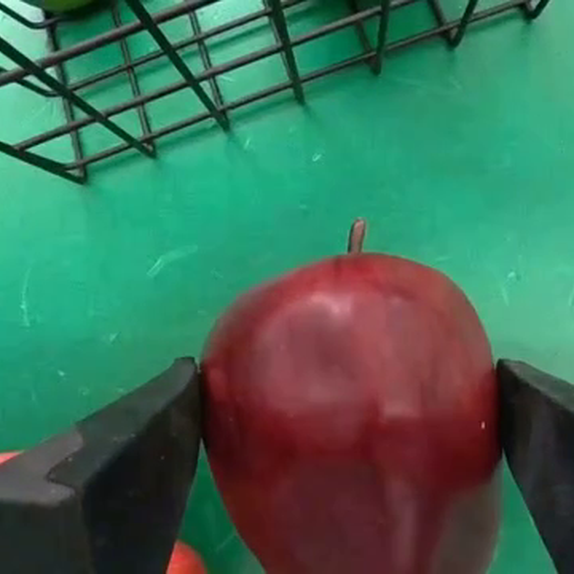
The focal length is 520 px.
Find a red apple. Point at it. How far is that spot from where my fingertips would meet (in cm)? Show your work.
Where the fingertips would meet: pixel (352, 382), depth ≈ 11.0 cm
Red apple: pixel (351, 388), depth ≈ 8.8 cm
Forward = object depth - fingertip depth = 8.8 - 11.0 = -2.2 cm
Right of the fingertips ≈ -0.2 cm
Down from the fingertips ≈ -0.3 cm
Total distance = √(forward² + right² + down²) = √((-2.2)² + (-0.2)² + (-0.3)²) = 2.2 cm
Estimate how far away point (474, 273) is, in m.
0.149
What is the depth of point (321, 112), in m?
0.163
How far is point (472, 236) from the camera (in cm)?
15.1
